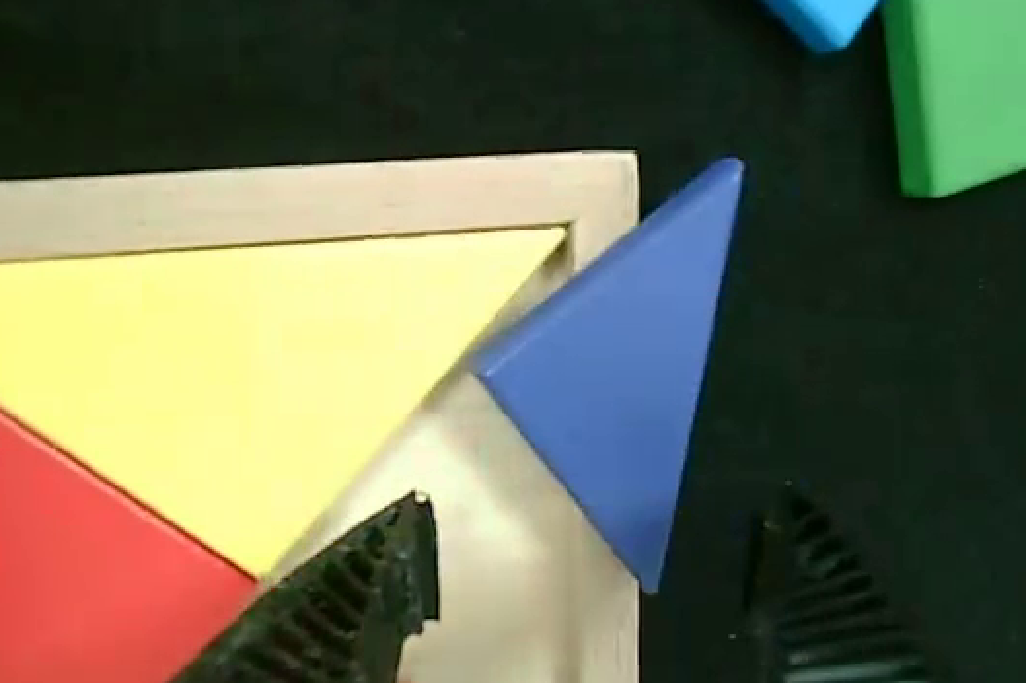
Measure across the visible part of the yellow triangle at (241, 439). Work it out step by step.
Real span ≈ 5.3 cm
Opposite edges: (229, 249), (250, 573)
Span in the image = √((250 - 229)² + (573 - 249)²) = 325 px
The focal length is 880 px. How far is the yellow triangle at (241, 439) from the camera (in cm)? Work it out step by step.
Depth = focal length · real span / span in the image = 880 · 5.3 / 325 = 14.4 cm
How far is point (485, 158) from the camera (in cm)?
13.7
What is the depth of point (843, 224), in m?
0.160
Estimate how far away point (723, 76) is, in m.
0.146
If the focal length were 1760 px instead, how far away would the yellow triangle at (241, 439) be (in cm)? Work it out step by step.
Depth = focal length · real span / span in the image = 1760 · 5.3 / 325 = 28.7 cm
